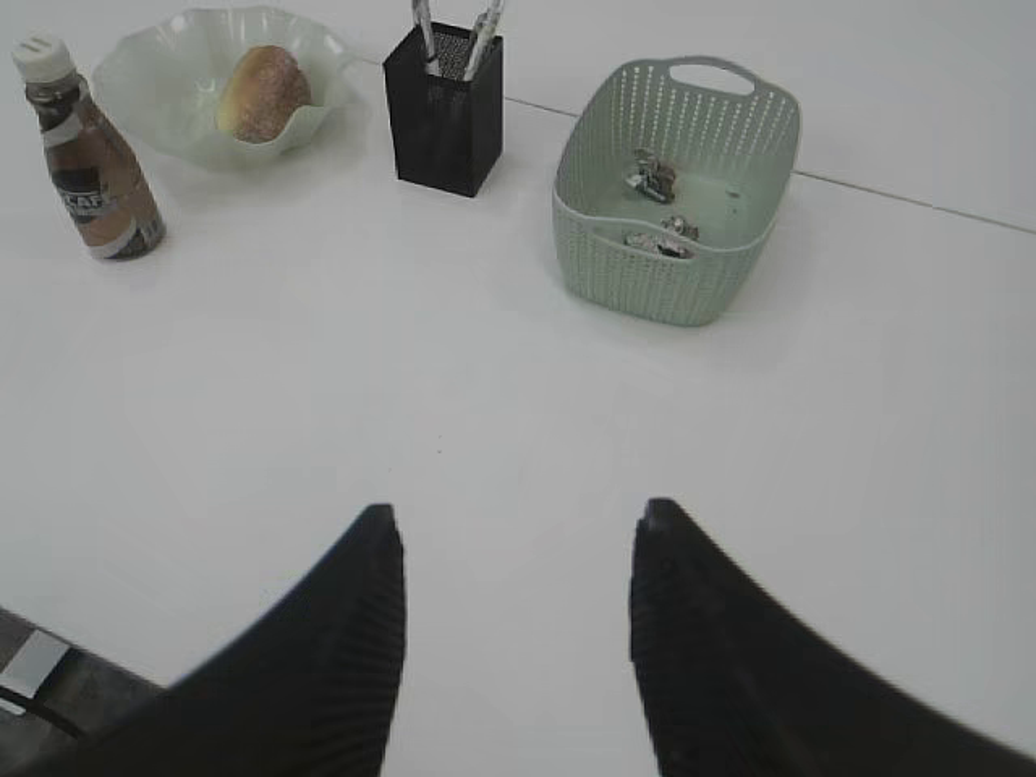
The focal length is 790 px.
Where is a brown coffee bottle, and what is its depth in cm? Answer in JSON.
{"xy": [94, 170], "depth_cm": 54.9}
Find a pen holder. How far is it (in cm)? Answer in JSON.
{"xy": [447, 117], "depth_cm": 61.2}
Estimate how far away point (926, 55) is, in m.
0.796
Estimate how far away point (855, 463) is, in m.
0.506
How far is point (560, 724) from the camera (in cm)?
40.6
